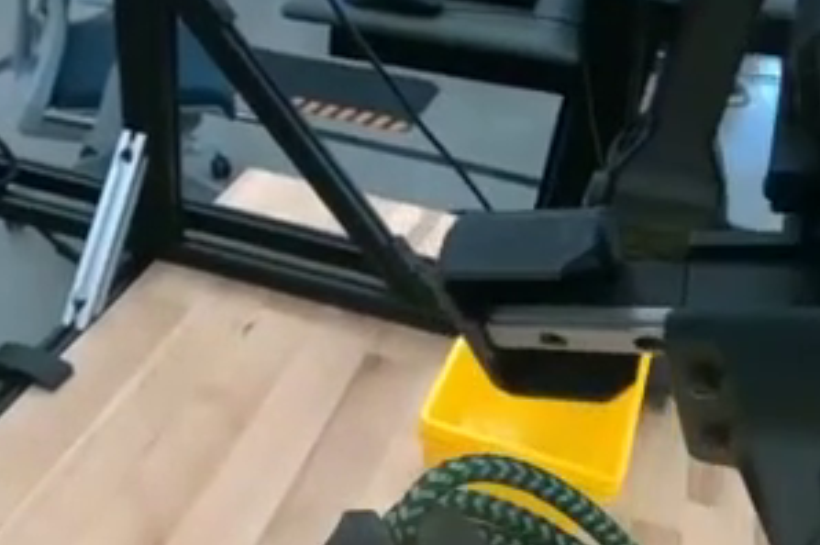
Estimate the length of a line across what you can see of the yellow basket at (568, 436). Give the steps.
Actual size ~ 11.8 cm
Edge pixels: (431, 391), (634, 432)
Size in the image = sqrt((634 - 431)**2 + (432 - 391)**2) = 207 px
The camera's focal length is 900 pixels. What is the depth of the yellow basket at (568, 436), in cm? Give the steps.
Depth = focal length * actual size / size in the image = 900 * 11.8 / 207 = 51.3 cm
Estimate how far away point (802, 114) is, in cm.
15.2
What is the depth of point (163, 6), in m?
0.603
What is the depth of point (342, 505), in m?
0.542
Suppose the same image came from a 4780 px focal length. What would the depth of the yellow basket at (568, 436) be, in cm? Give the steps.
Depth = focal length * actual size / size in the image = 4780 * 11.8 / 207 = 272.5 cm
